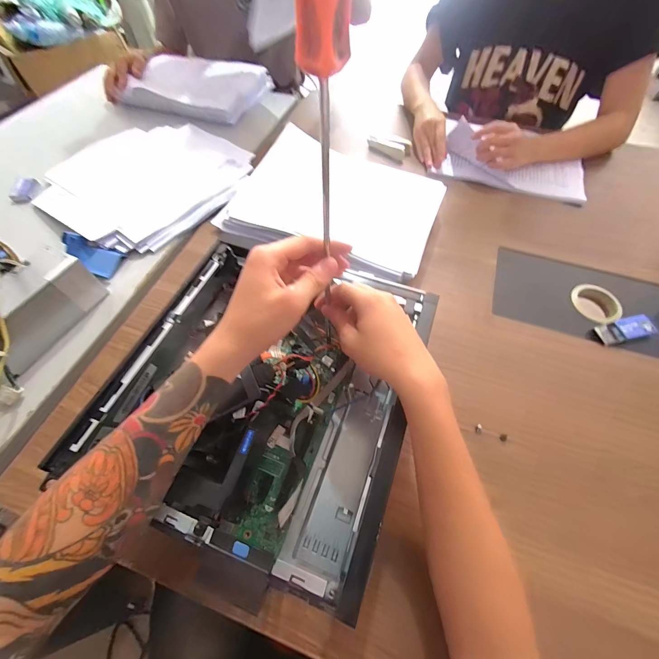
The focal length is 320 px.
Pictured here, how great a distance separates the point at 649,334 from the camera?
45.2 cm

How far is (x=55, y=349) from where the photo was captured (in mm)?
434

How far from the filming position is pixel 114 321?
1.500 ft

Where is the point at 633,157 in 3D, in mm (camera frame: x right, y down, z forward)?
(682, -386, 708)

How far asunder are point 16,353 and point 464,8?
3.674 feet

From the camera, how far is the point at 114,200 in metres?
0.621

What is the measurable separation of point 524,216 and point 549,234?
0.054 m

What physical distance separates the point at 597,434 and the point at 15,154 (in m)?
1.313

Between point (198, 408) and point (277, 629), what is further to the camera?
point (277, 629)

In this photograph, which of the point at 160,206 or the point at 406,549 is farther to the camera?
the point at 160,206

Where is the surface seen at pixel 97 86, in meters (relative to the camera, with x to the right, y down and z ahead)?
(-0.635, -0.663, 0.862)

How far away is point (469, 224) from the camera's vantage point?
0.564 metres

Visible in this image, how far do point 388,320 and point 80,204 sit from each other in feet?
2.177

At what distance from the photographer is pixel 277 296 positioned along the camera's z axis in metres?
0.244

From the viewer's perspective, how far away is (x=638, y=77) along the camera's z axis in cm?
65.0

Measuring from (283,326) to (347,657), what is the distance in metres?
0.300

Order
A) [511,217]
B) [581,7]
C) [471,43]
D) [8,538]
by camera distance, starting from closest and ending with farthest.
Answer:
[8,538] → [511,217] → [581,7] → [471,43]

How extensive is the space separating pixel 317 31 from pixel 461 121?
24.31 inches

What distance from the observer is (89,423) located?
0.301m

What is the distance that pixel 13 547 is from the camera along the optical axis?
20.3 centimetres

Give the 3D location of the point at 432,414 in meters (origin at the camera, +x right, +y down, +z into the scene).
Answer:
(0.083, 0.069, 0.255)

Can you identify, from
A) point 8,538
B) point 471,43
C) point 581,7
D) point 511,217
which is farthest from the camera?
point 471,43

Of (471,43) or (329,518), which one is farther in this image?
(471,43)
